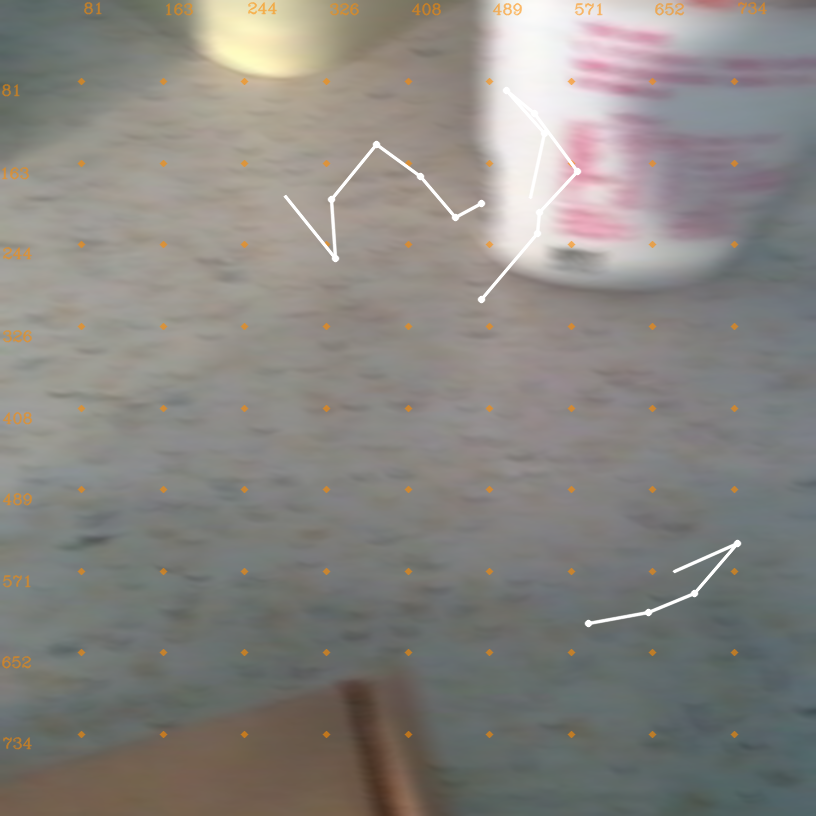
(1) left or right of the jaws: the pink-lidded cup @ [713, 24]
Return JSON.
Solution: {"result": "right"}
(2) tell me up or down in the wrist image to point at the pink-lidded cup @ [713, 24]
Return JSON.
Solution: {"result": "up"}
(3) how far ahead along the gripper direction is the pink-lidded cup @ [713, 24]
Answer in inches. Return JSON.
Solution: {"result_in": 3.7}
